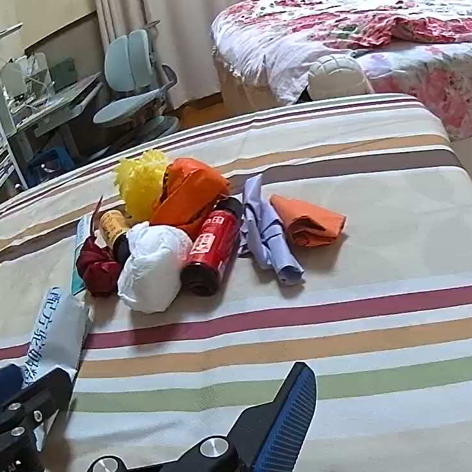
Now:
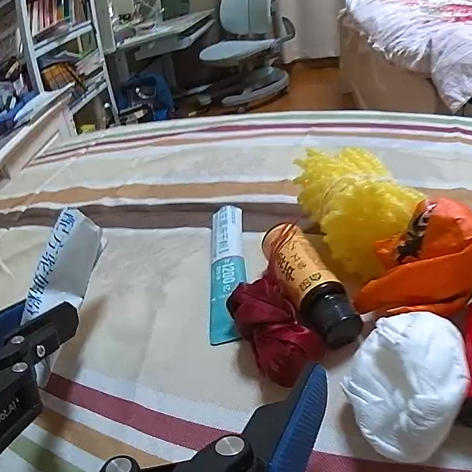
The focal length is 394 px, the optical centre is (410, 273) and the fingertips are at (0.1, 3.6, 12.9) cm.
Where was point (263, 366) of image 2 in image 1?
[90, 291]
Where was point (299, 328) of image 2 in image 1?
[108, 261]
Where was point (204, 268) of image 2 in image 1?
[71, 257]
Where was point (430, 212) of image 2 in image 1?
[170, 169]
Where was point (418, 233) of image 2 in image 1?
[165, 184]
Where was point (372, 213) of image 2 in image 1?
[149, 185]
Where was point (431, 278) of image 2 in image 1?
[174, 210]
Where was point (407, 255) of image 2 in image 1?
[162, 200]
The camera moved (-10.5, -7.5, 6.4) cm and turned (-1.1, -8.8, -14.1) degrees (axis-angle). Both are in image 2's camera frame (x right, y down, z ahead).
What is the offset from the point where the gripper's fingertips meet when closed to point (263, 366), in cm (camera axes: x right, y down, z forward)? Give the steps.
Match in image 1: (90, 291)
Lens distortion: too large to triangulate
Estimated depth ≈ 14.7 cm
Right of the camera ≈ -5.9 cm
Down from the camera ≈ 3.7 cm
From the fingertips = (right, down, depth) - fingertips = (-5.9, 3.7, 14.7) - (0.1, 3.6, 12.9) = (-6.0, 0.1, 1.8) cm
Is that point where the fingertips would close? no
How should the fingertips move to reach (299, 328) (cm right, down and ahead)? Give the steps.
Match in image 1: (108, 261)
Lens distortion: too large to triangulate
Estimated depth ≈ 15.5 cm
Right of the camera ≈ -4.5 cm
Down from the camera ≈ 2.3 cm
From the fingertips = (right, down, depth) - fingertips = (-4.5, 2.3, 15.5) - (0.1, 3.6, 12.9) = (-4.6, -1.3, 2.6) cm
Is that point where the fingertips would close? no
